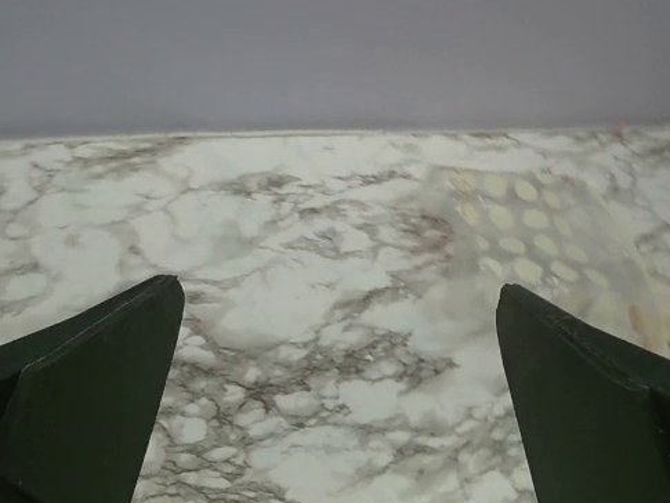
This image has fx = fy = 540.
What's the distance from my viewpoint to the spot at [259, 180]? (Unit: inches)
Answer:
24.8 in
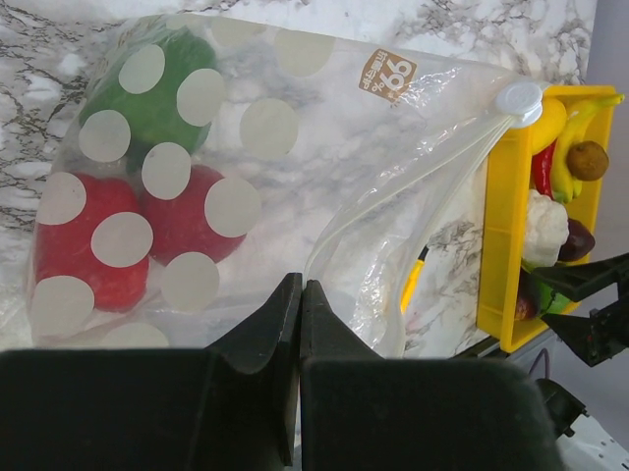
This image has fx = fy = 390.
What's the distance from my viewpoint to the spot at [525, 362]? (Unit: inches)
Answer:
29.0 in
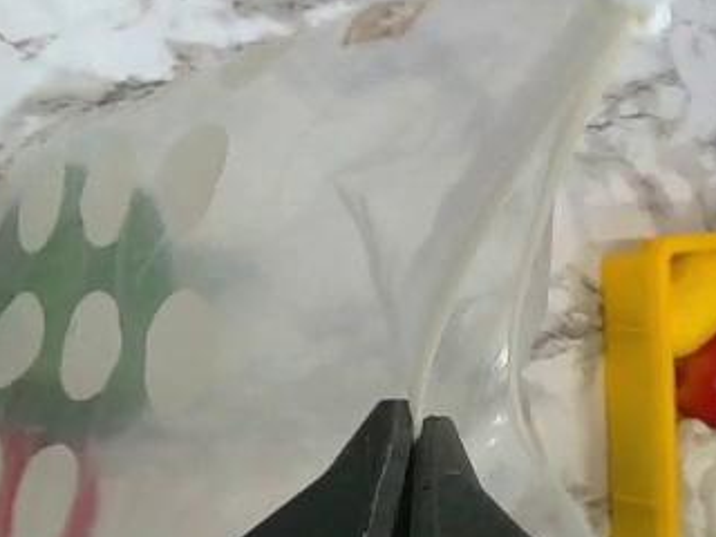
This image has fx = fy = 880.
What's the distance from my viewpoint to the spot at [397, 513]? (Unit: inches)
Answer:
3.8 in
